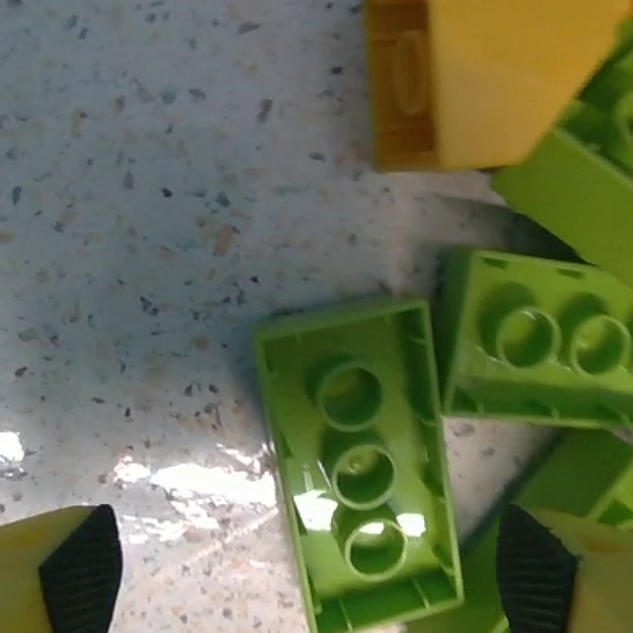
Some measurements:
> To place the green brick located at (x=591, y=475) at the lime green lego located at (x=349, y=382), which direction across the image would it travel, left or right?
Left
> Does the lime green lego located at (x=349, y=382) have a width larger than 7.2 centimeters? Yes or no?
No
